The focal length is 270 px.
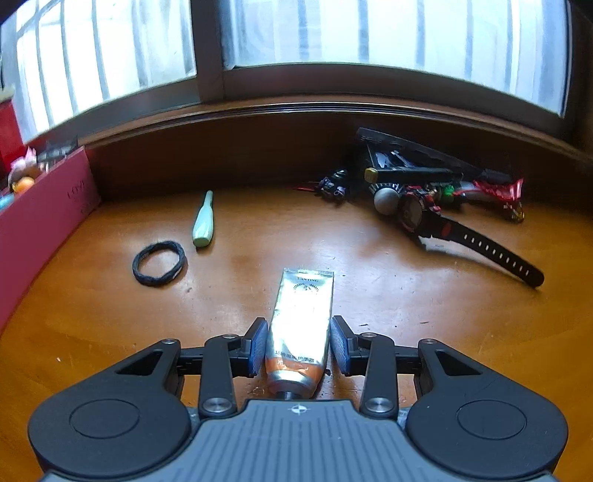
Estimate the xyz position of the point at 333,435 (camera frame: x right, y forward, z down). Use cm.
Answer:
(0.7, 4.7, 3.6)

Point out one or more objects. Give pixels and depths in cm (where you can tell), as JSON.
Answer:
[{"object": "black watch", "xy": [445, 226], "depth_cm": 21.7}, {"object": "red box", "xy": [41, 223]}, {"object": "green pen", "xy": [203, 220], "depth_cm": 25.8}, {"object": "black hair tie", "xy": [159, 262]}]

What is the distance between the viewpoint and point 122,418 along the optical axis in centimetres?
4.3

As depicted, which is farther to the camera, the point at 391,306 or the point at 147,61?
the point at 147,61

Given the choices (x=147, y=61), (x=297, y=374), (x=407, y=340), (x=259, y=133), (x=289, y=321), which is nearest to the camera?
(x=297, y=374)

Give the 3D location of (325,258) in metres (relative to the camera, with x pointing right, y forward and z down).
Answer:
(0.022, 0.226, 0.001)

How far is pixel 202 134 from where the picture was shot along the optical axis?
30.1 centimetres

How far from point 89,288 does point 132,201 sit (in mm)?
168

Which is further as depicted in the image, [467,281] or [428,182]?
[428,182]

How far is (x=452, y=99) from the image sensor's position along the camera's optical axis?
1.110ft

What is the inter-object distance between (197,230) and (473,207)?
313 millimetres

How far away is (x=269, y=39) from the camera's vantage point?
404 millimetres

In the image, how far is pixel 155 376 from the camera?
6.3cm

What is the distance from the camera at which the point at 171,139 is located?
0.303 m

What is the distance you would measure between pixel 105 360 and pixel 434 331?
23.4cm

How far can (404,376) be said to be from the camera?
0.132 meters

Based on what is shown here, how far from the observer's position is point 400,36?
0.387m

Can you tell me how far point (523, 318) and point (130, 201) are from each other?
0.469 meters
